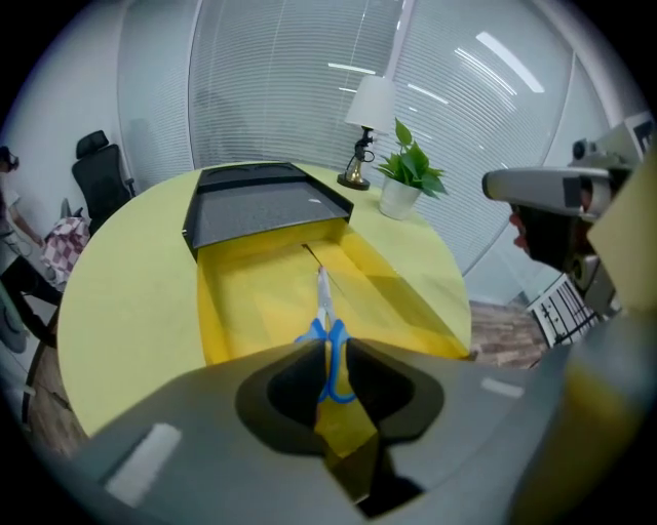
Q: If you stretched a string from point column 237, row 324 straight to point column 196, row 242, how long would it be?
A: approx. 93mm
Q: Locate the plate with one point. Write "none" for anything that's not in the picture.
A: none
Q: Do you see a yellow container anywhere?
A: yes
Q: Which is the far one, point column 278, row 157 or point column 397, row 263?
A: point column 278, row 157
